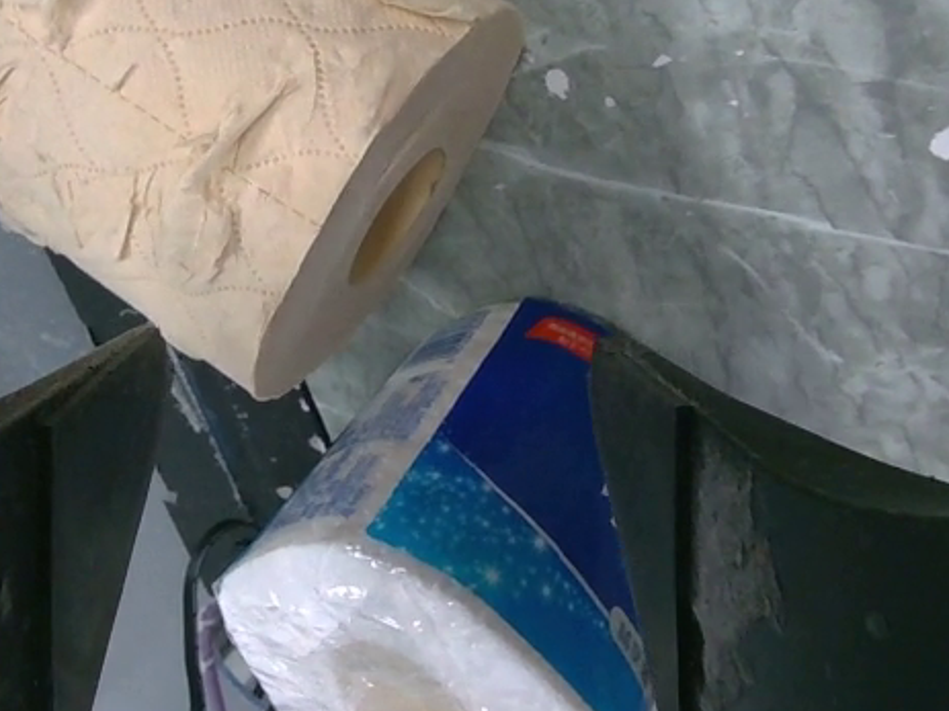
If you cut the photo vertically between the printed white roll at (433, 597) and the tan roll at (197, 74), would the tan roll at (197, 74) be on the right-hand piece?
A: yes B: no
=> B
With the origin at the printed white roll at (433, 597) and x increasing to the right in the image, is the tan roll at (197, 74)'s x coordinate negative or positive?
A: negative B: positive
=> A
